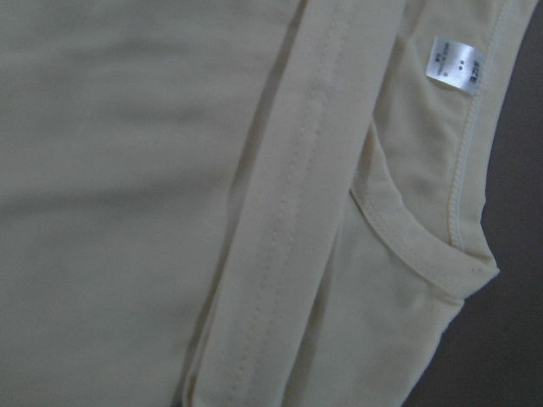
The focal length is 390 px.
At what distance from the camera does the surface at (251, 207) appear?
A) 14.8 centimetres
B) 128.1 centimetres
C) 30.4 centimetres
D) 62.3 centimetres
-> A
Between the surface at (406, 322) and the surface at (88, 113), which is at greater depth?
A) the surface at (88, 113)
B) the surface at (406, 322)
-> B
What's the camera depth reading for the surface at (4, 79)?
A) 7.4 centimetres
B) 13.0 centimetres
-> B
How far are the surface at (411, 360) and the surface at (251, 207) from each other?
A) 14.0 centimetres
B) 9.1 centimetres
C) 21.7 centimetres
-> B
